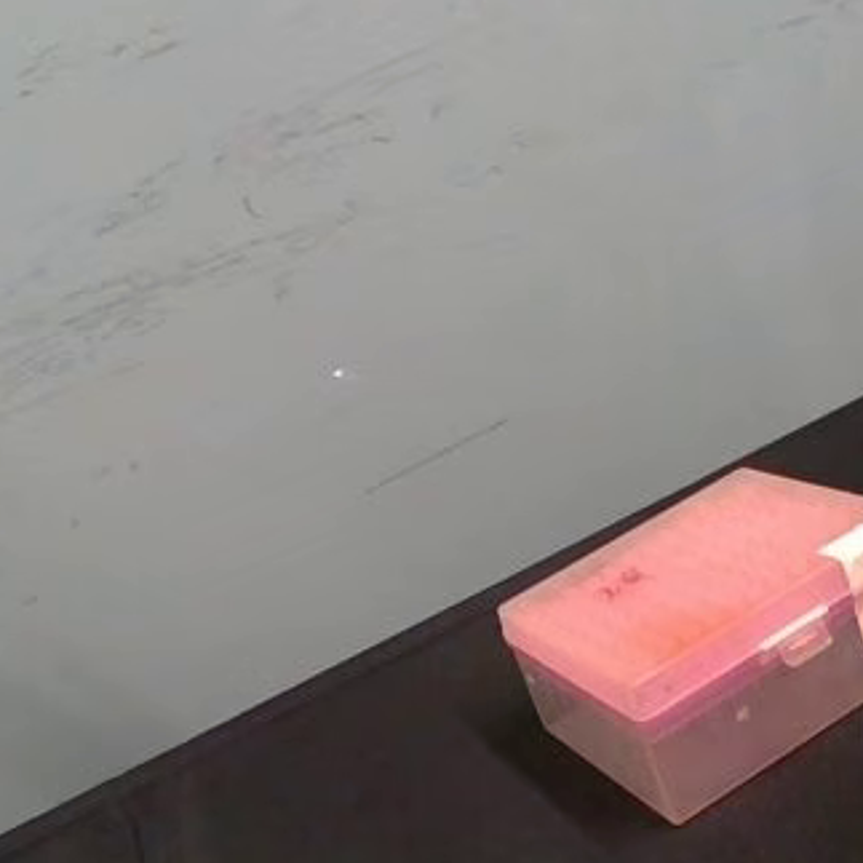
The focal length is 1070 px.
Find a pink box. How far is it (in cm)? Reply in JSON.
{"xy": [722, 634], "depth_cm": 28.6}
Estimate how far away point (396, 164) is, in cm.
64.3
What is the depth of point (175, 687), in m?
0.724
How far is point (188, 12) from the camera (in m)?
0.575
